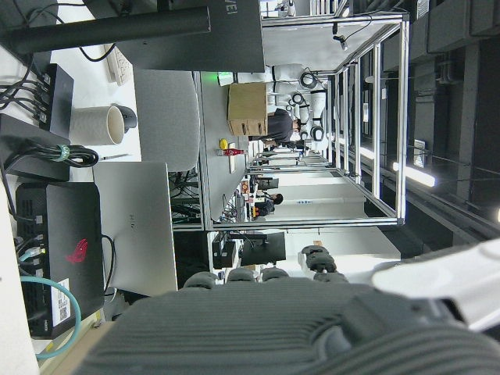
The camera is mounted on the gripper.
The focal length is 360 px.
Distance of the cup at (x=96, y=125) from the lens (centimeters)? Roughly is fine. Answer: 77 centimeters
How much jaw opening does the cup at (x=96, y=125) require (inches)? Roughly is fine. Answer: 4 inches
